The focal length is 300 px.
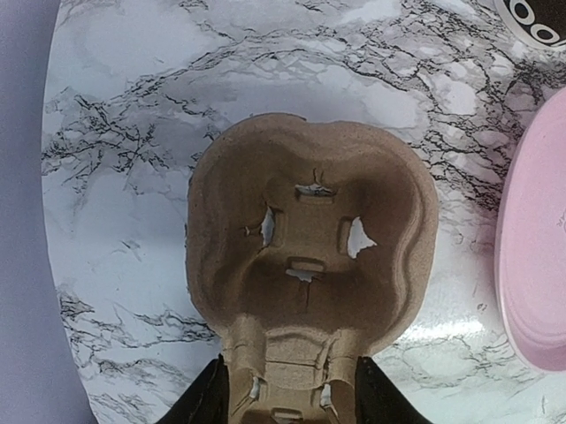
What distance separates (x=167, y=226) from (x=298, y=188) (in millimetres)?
81

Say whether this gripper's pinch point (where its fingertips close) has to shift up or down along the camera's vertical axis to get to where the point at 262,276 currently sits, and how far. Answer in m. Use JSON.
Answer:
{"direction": "up", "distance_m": 0.022}

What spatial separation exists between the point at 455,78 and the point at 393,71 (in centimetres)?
4.0

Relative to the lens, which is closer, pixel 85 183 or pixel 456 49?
pixel 456 49

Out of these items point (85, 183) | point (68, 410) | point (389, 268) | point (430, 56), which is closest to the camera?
point (389, 268)

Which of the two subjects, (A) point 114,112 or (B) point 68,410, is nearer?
(A) point 114,112

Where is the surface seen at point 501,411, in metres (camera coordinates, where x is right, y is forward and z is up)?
(0.174, 0.165, -0.158)

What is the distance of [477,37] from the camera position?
0.456ft

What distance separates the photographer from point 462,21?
5.45 inches

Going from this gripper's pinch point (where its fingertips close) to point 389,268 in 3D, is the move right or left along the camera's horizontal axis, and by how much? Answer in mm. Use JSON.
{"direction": "right", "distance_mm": 43}

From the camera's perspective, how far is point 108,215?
6.78 inches

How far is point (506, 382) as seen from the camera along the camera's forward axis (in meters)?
0.162

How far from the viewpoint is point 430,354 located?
0.539ft

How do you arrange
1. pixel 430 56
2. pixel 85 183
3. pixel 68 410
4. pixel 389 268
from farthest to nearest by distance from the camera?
pixel 68 410 → pixel 85 183 → pixel 430 56 → pixel 389 268

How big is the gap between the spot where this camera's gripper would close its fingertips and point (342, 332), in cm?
4.0

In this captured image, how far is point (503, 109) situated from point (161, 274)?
0.238 m

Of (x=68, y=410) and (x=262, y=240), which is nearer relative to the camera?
(x=262, y=240)

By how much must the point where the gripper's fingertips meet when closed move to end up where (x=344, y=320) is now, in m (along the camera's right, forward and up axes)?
(0.025, 0.039, 0.006)

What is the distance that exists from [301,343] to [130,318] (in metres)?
0.130

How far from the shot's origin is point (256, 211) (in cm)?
15.0

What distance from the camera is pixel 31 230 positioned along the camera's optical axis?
18.0 centimetres

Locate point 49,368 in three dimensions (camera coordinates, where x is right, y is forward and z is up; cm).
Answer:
(-21.5, 18.5, -13.6)

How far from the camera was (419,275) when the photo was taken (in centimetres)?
11.6

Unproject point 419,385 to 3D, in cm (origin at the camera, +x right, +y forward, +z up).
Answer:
(8.9, 16.7, -11.4)

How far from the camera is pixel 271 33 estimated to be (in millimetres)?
151

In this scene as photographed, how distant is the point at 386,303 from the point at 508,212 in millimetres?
78

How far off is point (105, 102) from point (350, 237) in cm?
17.9
